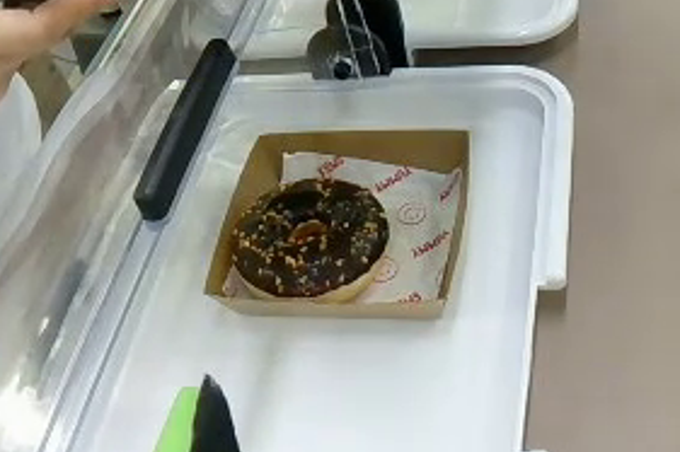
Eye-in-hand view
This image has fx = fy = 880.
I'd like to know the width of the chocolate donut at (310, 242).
Looks like 3.6 inches.

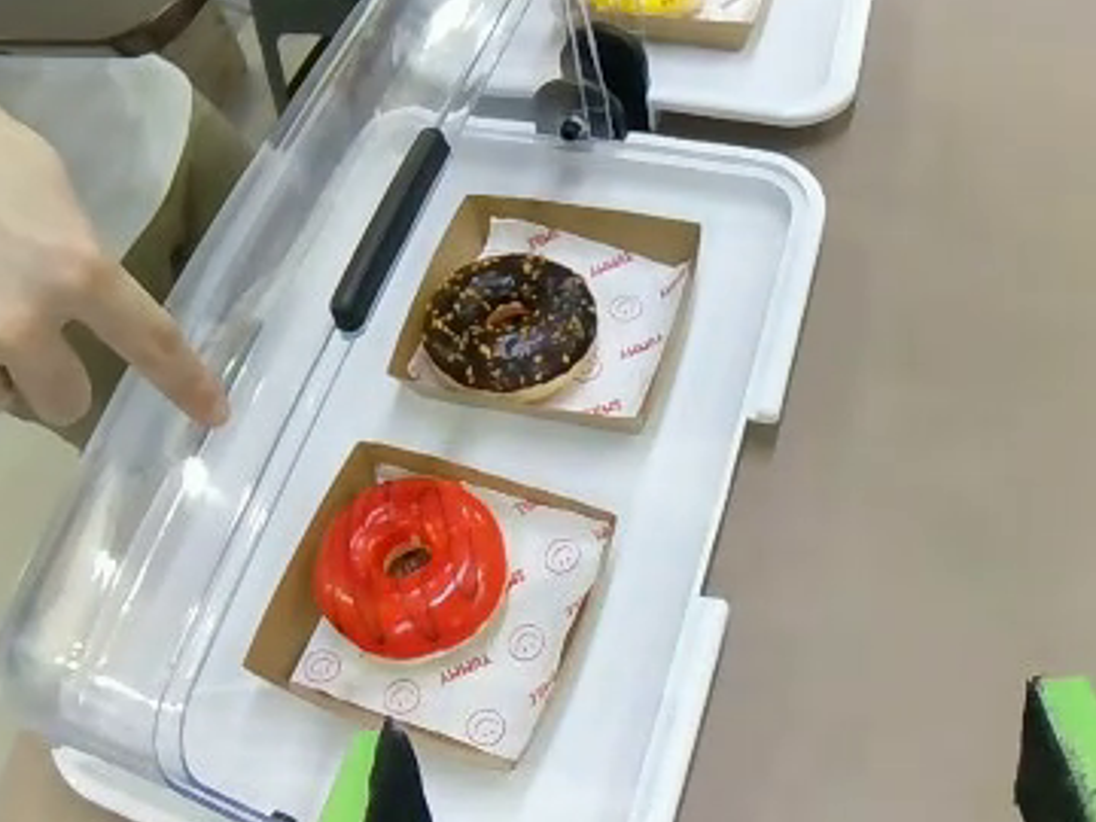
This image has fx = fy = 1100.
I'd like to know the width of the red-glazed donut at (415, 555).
Looks like 3.6 inches.

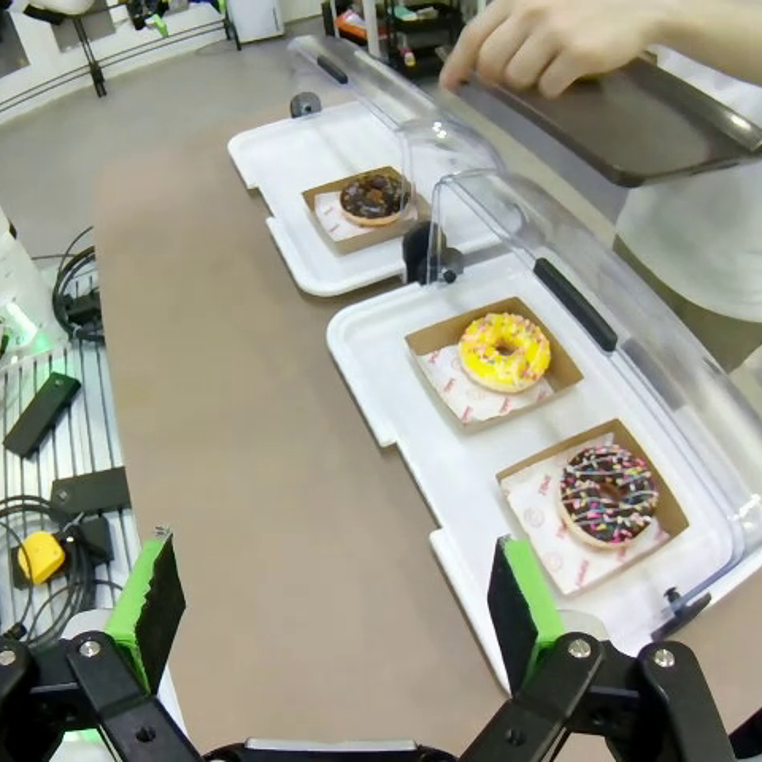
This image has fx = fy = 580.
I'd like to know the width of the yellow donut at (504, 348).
Looks like 3.7 inches.

